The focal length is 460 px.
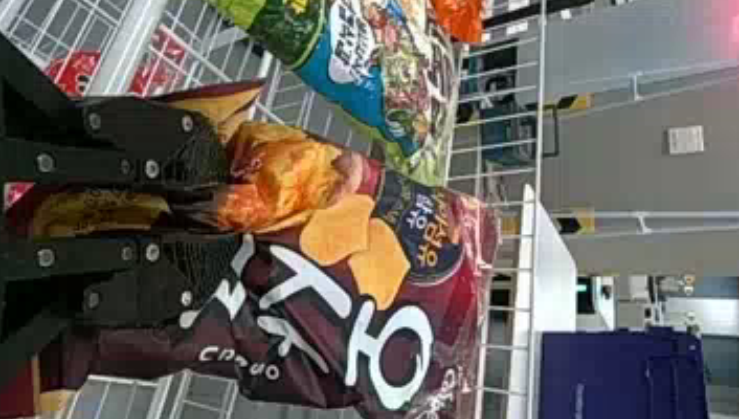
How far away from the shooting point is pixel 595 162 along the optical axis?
2053 mm

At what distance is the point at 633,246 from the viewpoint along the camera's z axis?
2014 mm

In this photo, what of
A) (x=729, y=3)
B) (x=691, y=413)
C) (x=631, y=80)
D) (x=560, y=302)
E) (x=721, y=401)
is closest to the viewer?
(x=691, y=413)

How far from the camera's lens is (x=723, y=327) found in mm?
8301

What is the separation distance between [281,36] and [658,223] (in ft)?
6.650

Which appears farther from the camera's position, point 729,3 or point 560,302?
point 729,3

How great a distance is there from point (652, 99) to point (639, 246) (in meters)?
0.665

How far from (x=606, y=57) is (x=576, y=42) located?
16.2cm

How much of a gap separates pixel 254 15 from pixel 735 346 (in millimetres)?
11161

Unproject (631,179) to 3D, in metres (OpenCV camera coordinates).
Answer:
(1.143, -0.132, 1.941)

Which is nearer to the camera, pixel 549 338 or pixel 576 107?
pixel 549 338

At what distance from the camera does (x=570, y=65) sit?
89.33 inches

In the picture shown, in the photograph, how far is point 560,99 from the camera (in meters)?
2.293

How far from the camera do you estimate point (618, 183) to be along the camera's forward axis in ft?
6.440

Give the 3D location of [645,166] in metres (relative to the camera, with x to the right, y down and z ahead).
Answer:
(1.197, -0.186, 1.921)

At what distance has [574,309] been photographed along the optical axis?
138.5 centimetres

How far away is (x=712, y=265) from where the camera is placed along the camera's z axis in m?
1.932

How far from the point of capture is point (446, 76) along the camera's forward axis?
1.170 ft

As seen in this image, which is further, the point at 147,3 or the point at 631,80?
the point at 631,80

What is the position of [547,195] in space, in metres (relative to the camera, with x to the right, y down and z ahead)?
(0.844, -0.064, 2.129)

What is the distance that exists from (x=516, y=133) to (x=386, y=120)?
1.493 metres

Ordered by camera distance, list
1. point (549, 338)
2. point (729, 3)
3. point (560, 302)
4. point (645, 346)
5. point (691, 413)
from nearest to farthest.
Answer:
point (691, 413) < point (645, 346) < point (549, 338) < point (560, 302) < point (729, 3)

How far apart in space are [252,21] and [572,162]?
7.062 feet
